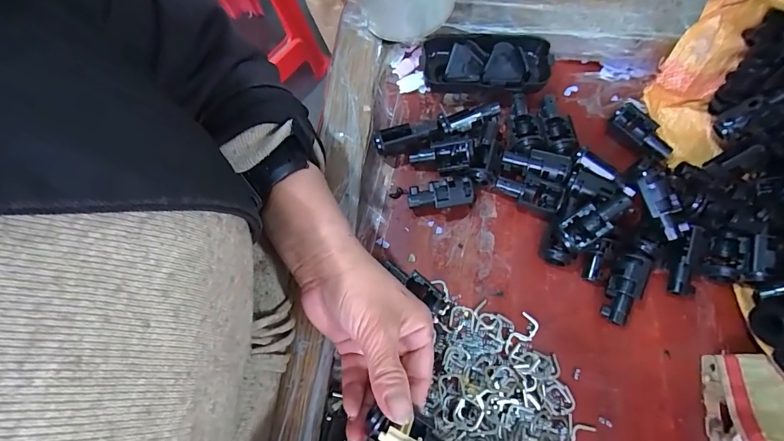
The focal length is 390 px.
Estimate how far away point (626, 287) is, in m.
0.278
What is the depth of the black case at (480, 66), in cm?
34.6
